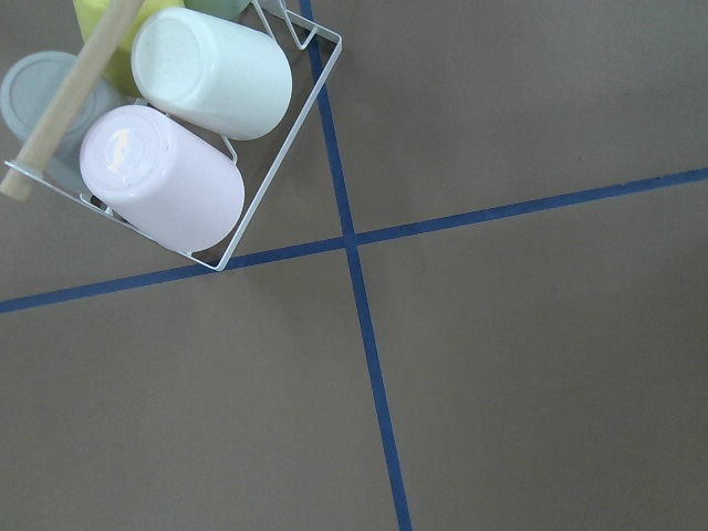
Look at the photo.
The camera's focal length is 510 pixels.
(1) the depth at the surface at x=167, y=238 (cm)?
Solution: 32.2 centimeters
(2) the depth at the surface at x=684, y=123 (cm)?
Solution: 43.8 centimeters
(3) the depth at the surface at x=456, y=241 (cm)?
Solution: 43.0 centimeters
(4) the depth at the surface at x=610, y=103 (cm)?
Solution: 44.2 centimeters
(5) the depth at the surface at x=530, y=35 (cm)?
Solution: 45.0 centimeters
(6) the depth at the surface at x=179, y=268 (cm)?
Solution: 43.0 centimeters
